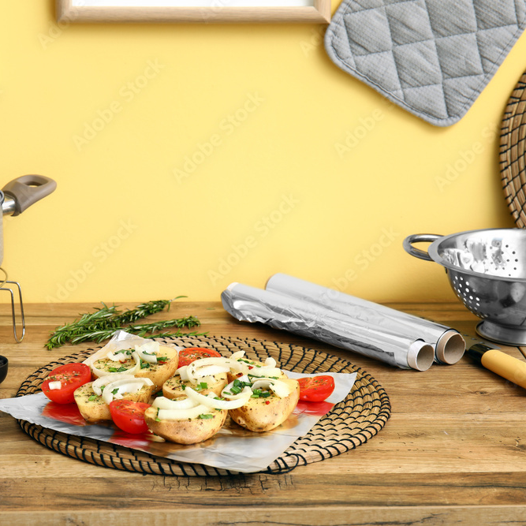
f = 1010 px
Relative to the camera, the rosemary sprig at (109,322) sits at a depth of 1212 mm.
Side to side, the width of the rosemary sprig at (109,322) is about 38 mm.
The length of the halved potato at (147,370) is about 88 mm.
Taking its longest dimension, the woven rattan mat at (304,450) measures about 347 mm.
